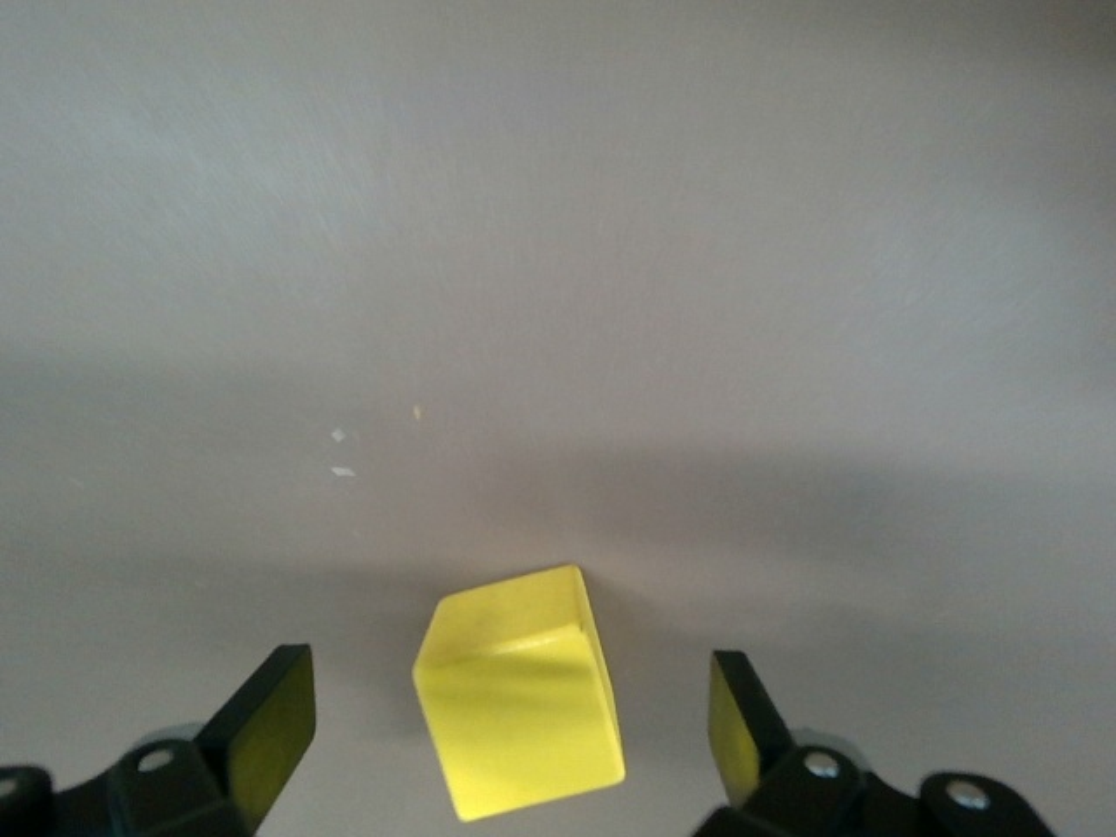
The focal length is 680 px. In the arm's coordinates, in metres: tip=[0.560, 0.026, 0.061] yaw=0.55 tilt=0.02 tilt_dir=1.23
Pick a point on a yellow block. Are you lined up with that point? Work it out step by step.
Yellow block: at (518, 689)
Spot straight below the gripper: (520, 637)
Gap right in the image: about 0.000 m
Gap up in the image: about -0.014 m
Image right, in the arm's axes = (cos(yaw), sin(yaw)) = (cos(0.55), sin(0.55)) = (0.853, 0.523)
Image up, in the arm's axes = (-sin(yaw), cos(yaw)) = (-0.523, 0.853)
Move = gap right * image right + gap up * image up = 0.000 * (0.853, 0.523) + (-0.014) * (-0.523, 0.853) = (0.007, -0.012) m
Goal = tip + move = (0.560, 0.026) + (0.007, -0.012) = (0.567, 0.014) m
Length of the move = sqrt(0.007^2 + (-0.012)^2) = 0.014 m
Lined up (within 0.02 m)? 0.014 < 0.02, so yes
